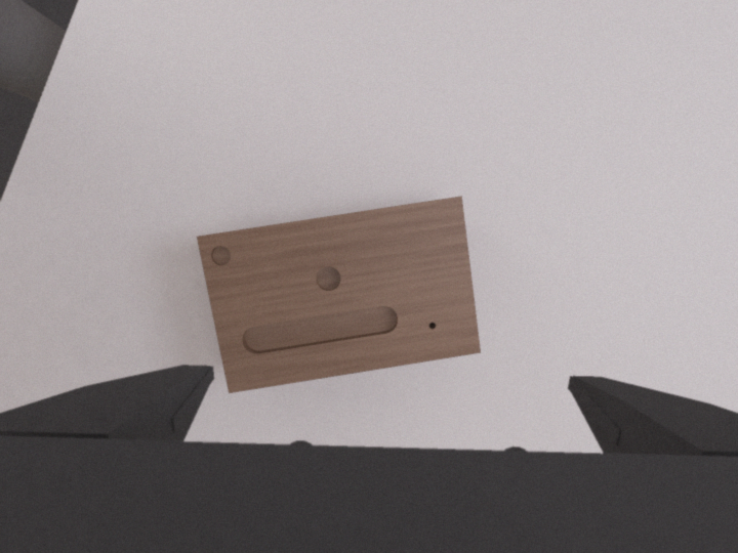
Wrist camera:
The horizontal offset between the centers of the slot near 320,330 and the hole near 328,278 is 4.0 cm.
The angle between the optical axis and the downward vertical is 7 deg.
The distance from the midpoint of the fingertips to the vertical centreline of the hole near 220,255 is 11.1 cm.
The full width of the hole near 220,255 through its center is 1.5 cm.
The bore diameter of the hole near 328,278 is 1.9 cm.
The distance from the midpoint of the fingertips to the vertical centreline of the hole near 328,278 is 3.0 cm.
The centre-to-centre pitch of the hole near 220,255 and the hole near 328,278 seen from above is 8.1 cm.
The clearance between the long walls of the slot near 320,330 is 2.2 cm.
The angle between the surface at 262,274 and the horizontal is 0 deg.
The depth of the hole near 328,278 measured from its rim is 0.9 cm.
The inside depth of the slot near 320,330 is 0.8 cm.
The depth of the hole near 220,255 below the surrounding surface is 0.4 cm.
